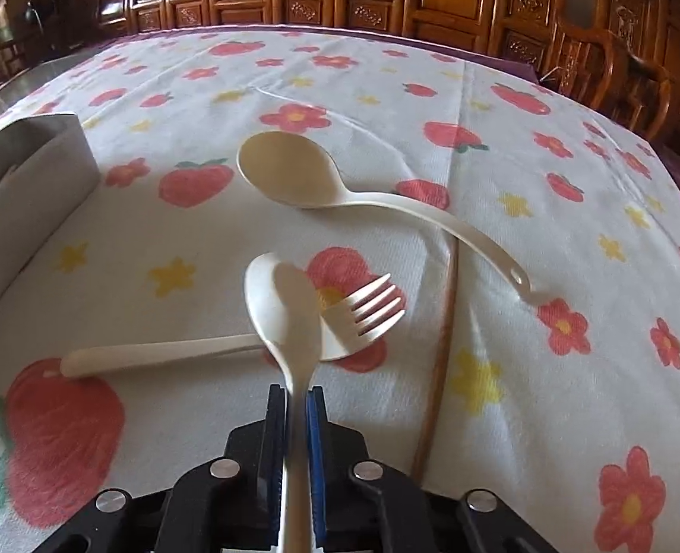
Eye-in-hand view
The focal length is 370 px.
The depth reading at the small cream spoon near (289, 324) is 12.7 cm.
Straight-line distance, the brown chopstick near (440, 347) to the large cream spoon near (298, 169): 12.1 cm.
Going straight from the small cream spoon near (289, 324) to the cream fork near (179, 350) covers 5.0 cm.
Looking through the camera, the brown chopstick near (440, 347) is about 14.9 cm away.
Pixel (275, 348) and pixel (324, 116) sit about 21.9 cm from each other.
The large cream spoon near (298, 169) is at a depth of 19.8 cm.
